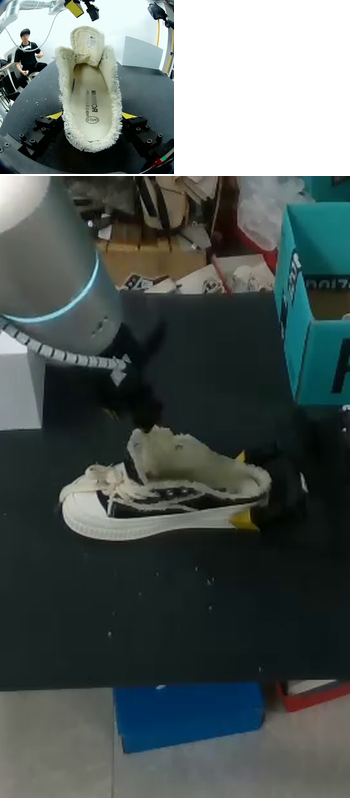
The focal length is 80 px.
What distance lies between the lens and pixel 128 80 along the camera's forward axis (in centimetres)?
21.1

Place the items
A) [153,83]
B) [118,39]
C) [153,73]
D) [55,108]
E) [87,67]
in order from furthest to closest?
[118,39] → [153,73] → [153,83] → [87,67] → [55,108]

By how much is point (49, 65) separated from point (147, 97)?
17.08 inches

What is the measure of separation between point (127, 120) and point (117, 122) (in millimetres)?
12

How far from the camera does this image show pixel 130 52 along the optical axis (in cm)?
28.0

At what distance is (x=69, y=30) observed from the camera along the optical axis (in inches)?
45.69

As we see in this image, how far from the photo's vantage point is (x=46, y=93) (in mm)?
173

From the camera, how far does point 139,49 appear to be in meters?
0.264

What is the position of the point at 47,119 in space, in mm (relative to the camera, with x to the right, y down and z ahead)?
(-46, 36, 73)

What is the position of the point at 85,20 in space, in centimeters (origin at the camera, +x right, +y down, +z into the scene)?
(-5.6, -123.0, 103.1)

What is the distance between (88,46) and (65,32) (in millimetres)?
1489

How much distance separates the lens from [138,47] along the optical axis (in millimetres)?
259

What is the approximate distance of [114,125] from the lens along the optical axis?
2.85 inches

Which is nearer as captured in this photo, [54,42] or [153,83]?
[153,83]

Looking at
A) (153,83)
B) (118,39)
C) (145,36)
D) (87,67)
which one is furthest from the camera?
(145,36)

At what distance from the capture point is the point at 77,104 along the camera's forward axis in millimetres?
117

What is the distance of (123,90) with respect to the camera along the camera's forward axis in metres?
0.176

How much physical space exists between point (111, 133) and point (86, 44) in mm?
162

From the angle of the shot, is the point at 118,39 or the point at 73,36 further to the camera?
the point at 118,39

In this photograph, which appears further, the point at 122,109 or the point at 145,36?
the point at 145,36

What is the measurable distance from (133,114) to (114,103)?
0.073 meters

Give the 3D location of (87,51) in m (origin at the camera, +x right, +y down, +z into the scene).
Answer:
(0.000, -0.076, 0.153)

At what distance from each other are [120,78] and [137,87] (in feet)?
0.198
